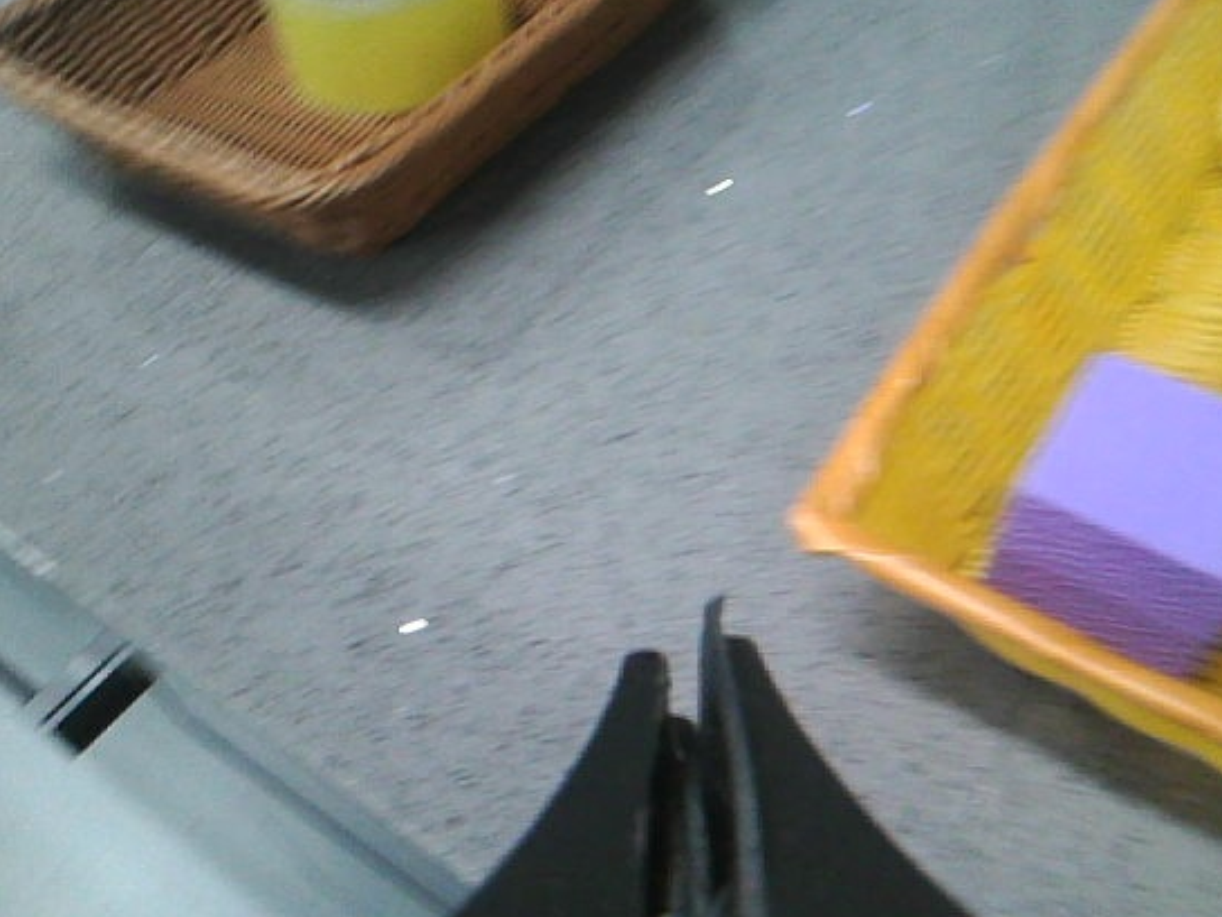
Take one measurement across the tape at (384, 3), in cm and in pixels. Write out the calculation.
Physical size ≈ 11.2 cm
Edge pixels: (267, 16), (510, 16)
Size in pixels = 510 - 267 = 243 px
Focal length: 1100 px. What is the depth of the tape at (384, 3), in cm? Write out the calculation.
Depth = focal length * physical size / size in pixels = 1100 * 11.2 / 243 = 50.7 cm
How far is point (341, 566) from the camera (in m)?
0.38
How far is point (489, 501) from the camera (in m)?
0.39
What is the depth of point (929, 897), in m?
0.07
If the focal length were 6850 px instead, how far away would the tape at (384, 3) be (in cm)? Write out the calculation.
Depth = focal length * physical size / size in pixels = 6850 * 11.2 / 243 = 315.7 cm
